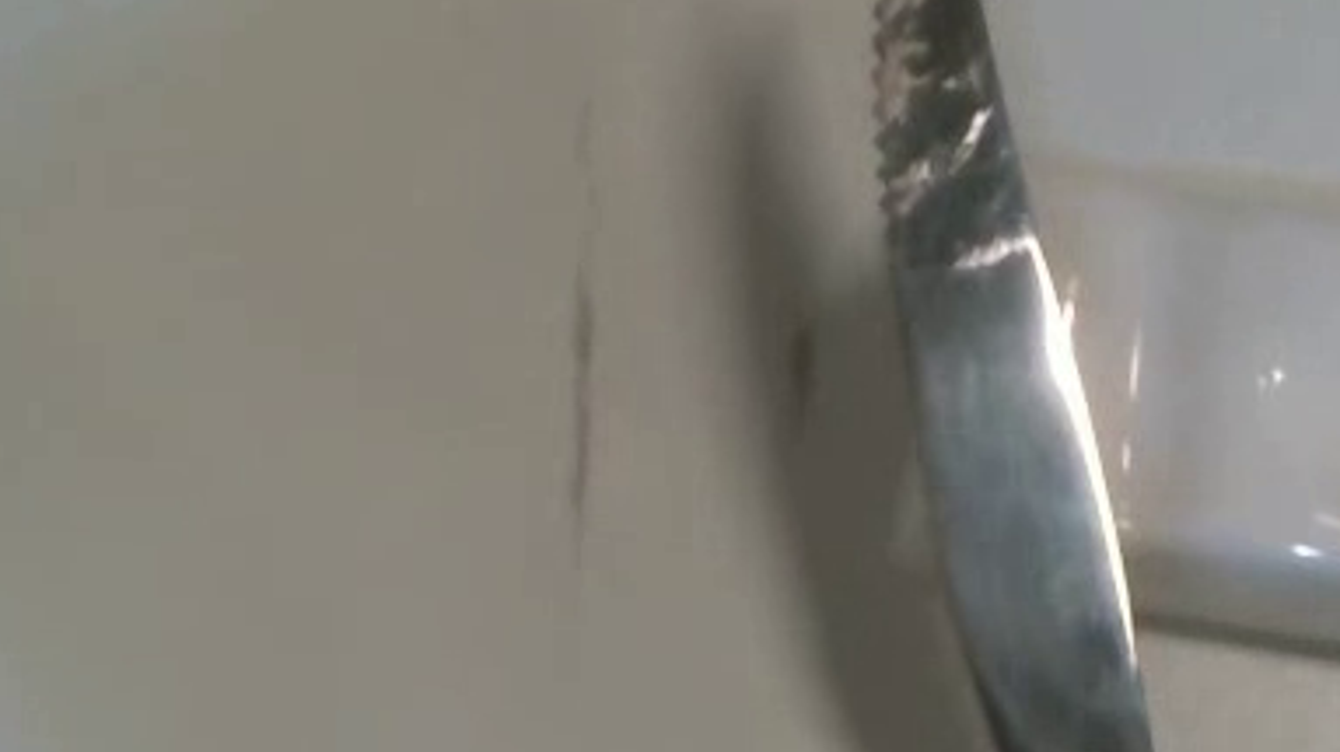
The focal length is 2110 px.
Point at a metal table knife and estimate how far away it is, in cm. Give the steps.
Pixel: (1023, 515)
Endpoints: (958, 606), (1122, 573)
Apparent size = √((1122 − 958)² + (606 − 573)²) = 167 px
True size ≈ 1.5 cm
Distance from the camera = focal length × true size / apparent size = 2110 × 1.5 / 167 = 19.0 cm
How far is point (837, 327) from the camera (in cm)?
21.8
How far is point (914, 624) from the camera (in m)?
0.212
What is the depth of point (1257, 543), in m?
0.203
